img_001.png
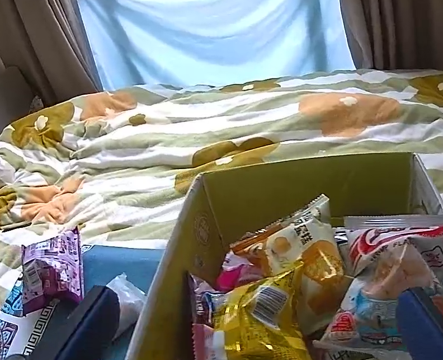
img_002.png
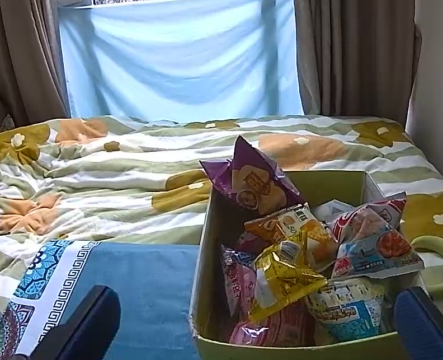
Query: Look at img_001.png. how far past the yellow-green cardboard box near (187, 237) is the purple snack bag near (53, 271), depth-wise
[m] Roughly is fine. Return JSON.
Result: {"estimate_m": 0.08}
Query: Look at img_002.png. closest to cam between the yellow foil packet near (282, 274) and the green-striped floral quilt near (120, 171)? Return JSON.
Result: {"estimate": "yellow foil packet"}
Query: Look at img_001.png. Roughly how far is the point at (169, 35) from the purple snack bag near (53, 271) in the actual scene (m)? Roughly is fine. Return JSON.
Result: {"estimate_m": 1.35}
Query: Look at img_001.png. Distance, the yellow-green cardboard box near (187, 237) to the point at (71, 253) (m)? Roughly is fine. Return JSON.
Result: {"estimate_m": 0.24}
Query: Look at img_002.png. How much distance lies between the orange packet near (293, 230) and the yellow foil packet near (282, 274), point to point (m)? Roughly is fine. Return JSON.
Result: {"estimate_m": 0.11}
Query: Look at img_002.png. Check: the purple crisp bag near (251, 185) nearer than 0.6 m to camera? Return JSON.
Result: {"estimate": true}
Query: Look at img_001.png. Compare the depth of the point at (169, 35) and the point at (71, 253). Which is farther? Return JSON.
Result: {"estimate": "point at (169, 35)"}
